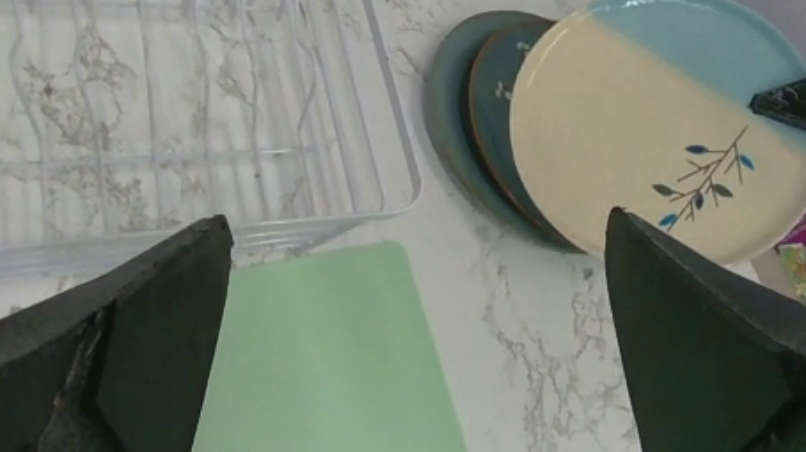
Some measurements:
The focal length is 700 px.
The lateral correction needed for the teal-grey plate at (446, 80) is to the right.
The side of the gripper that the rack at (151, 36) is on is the left.
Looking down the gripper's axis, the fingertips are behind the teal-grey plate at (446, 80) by 301 millimetres.
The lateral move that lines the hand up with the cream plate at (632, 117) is 149 millimetres right.
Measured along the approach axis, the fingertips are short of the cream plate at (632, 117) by 247 millimetres.
